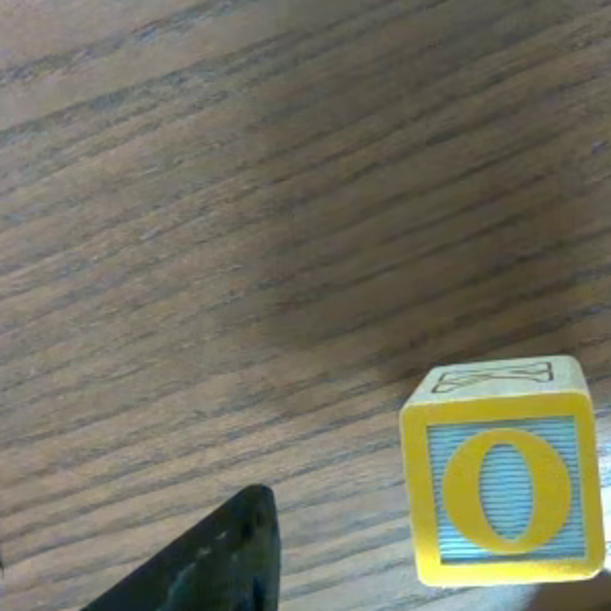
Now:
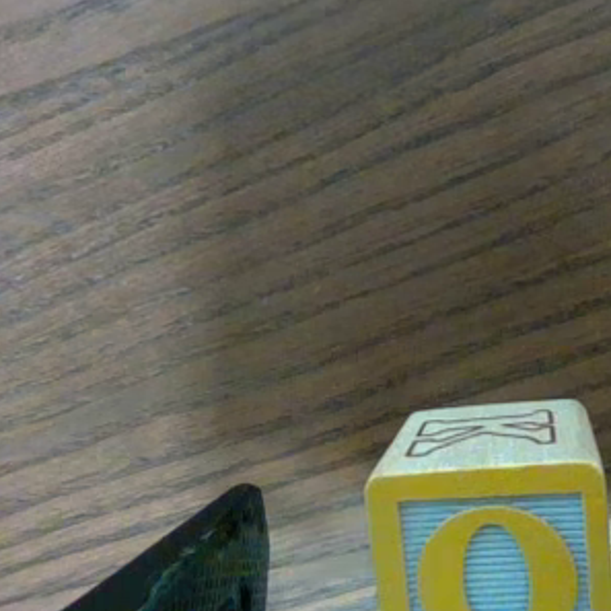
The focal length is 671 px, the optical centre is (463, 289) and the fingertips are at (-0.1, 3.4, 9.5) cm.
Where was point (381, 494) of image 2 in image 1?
[413, 419]
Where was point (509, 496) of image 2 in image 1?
[515, 420]
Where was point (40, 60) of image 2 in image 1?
[115, 72]
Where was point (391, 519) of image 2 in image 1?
[421, 440]
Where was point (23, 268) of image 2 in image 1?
[98, 249]
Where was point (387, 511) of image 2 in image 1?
[418, 433]
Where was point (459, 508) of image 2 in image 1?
[475, 431]
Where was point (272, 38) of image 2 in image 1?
[313, 52]
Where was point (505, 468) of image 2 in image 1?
[512, 396]
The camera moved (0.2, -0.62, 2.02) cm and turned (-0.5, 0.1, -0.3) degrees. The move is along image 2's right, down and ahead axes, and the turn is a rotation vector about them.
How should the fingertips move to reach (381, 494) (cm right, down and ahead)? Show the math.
In image 1: (413, 419)
Lens distortion: small
With the camera's turn undone = (413, 419) rotated by (0.5, -0.1, 0.3) degrees = (411, 413)
Shift in y = 413 - 494 = -81 px
Pixels from centre = 413 - 289 = 124 px
Depth = (focal length · move down - pixels from centre · move ahead) / shift = (671 · (-0.62) - 124 · 2.02) / (-81) = (-416.02 - 250.48) / (-81) = -666.5 / (-81) = 8.2 cm
Right of the camera = (x - centre x) · depth / focal length = (381 - 463) · 8.2 / 671 = -1.0 cm
Down from the camera = (y - centre y) · depth / focal length = (494 - 289) · 8.2 / 671 = 2.5 cm
From the fingertips = (right, down, depth) - fingertips = (-1.0, 2.5, 8.2) - (-0.1, 3.4, 9.5) = (-0.9, -0.9, -1.3) cm
Would the fingertips close on that exact spot? maybe
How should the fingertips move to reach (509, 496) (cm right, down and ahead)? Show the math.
In image 1: (515, 420)
Lens distortion: small
With the camera's turn undone = (515, 420) rotated by (0.5, -0.1, 0.3) degrees = (513, 414)
Shift in y = 414 - 496 = -82 px
Pixels from centre = 414 - 289 = 125 px
Depth = (focal length · move down - pixels from centre · move ahead) / shift = (671 · (-0.62) - 125 · 2.02) / (-82) = (-416.02 - 252.5) / (-82) = -668.52 / (-82) = 8.2 cm
Right of the camera = (x - centre x) · depth / focal length = (509 - 463) · 8.2 / 671 = 0.6 cm
Down from the camera = (y - centre y) · depth / focal length = (496 - 289) · 8.2 / 671 = 2.5 cm
From the fingertips = (right, down, depth) - fingertips = (0.6, 2.5, 8.2) - (-0.1, 3.4, 9.5) = (0.7, -0.9, -1.3) cm
Would the fingertips close on that exact spot? maybe
